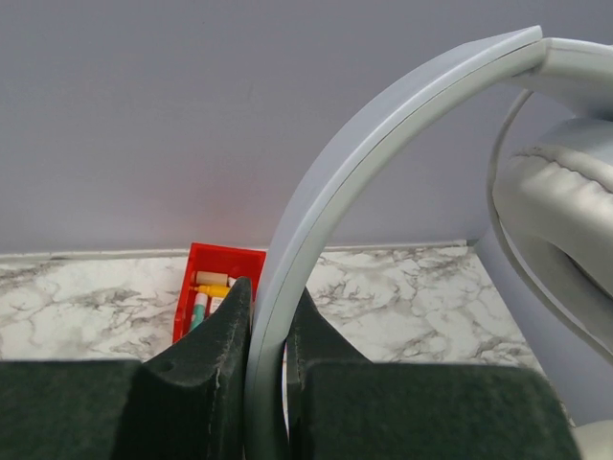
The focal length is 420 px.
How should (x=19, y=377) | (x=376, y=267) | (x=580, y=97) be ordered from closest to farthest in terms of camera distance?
(x=19, y=377) → (x=580, y=97) → (x=376, y=267)

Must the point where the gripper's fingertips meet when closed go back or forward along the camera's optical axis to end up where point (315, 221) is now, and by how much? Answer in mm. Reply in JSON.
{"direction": "back", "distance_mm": 60}

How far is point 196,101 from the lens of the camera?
0.529 metres

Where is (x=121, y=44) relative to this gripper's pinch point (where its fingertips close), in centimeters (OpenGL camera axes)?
(-19.5, 22.8, -30.7)

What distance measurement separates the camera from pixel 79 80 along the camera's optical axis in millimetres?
476

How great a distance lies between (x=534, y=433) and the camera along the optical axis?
3.2cm

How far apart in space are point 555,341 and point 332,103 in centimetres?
56.4

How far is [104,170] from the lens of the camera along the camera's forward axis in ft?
1.903

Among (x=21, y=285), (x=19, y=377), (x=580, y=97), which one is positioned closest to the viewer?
(x=19, y=377)

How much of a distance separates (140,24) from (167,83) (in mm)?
74

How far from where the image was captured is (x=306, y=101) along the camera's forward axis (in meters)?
0.564

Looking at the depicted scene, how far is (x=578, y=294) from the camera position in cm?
12.4

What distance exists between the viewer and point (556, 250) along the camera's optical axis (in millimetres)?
121

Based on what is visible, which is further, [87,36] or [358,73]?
[358,73]

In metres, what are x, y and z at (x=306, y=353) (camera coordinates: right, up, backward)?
(0.000, -0.024, -0.082)

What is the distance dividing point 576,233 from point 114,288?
677 mm

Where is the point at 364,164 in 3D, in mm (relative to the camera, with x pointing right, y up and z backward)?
(12, 14, -86)

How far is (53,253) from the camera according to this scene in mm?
676

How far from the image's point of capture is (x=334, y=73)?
1.774 feet

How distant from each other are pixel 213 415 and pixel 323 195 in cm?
5.0

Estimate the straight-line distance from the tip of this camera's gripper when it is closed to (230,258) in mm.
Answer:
533

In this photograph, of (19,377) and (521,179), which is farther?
(521,179)

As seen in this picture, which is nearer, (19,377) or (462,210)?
(19,377)

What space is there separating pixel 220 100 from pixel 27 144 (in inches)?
10.18

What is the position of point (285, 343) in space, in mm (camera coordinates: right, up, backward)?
(-5, -25, -91)

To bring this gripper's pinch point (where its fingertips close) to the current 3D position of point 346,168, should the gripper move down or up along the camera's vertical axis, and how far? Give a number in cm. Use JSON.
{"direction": "up", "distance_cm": 3.3}

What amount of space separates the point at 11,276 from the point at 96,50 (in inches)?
15.77
